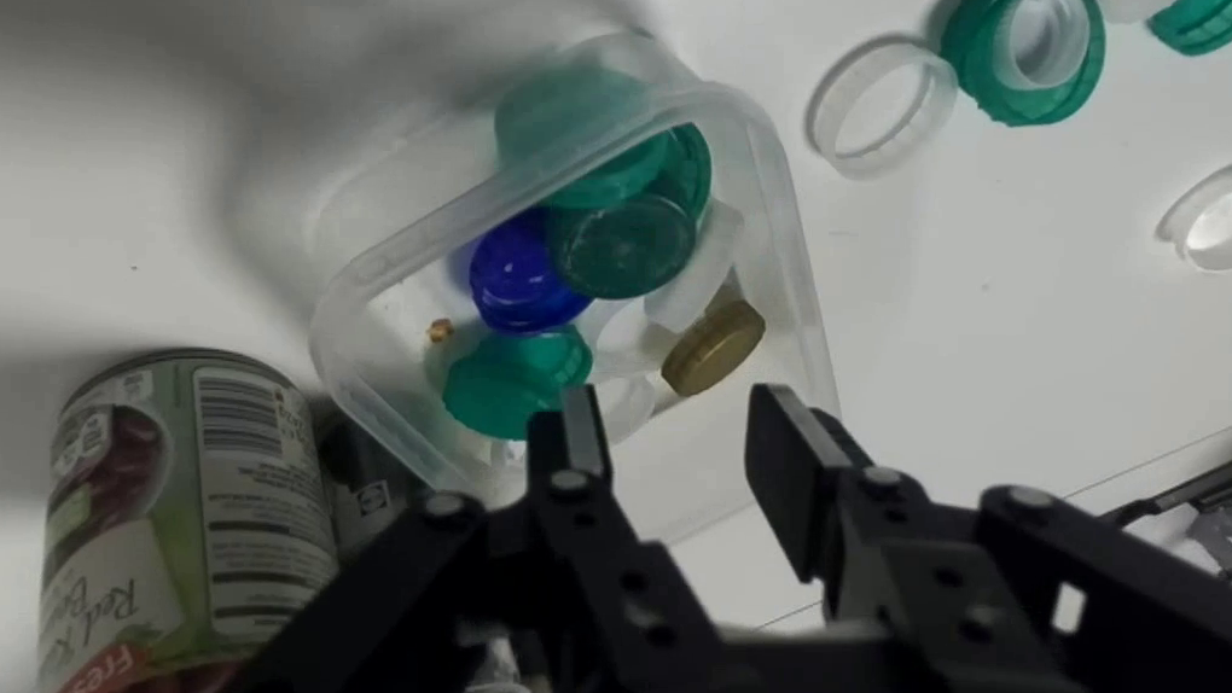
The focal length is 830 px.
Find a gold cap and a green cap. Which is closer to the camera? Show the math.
Gold cap: pixel (722, 336), depth ≈ 27.2 cm
Green cap: pixel (1023, 106), depth ≈ 23.5 cm
Depths: 23.5 < 27.2
Answer: green cap
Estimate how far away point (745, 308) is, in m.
0.279
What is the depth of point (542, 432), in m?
0.147
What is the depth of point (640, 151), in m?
0.209
